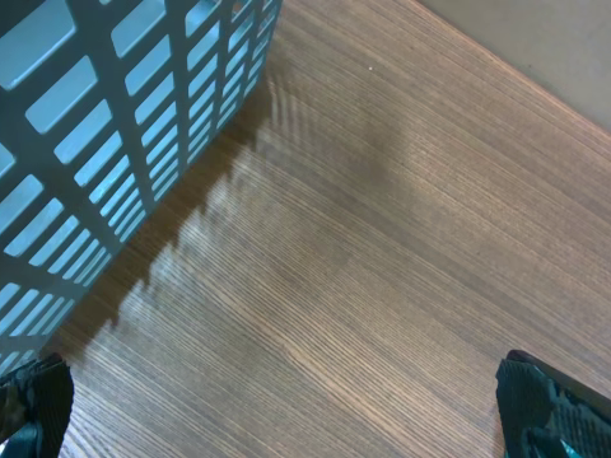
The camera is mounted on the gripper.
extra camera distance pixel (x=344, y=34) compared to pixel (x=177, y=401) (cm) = 13.6
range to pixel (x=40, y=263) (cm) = 17.9
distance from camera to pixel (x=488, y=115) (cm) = 42.8
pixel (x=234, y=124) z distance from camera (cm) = 37.6
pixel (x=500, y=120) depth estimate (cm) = 42.8
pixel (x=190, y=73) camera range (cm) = 20.1
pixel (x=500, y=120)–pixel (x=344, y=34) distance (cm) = 18.3
